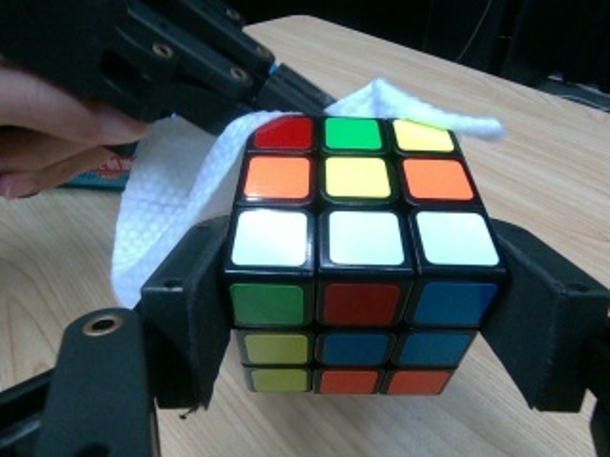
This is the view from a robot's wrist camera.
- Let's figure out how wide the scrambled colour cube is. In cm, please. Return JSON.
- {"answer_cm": 5}
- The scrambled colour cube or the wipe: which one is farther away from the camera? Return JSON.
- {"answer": "wipe"}
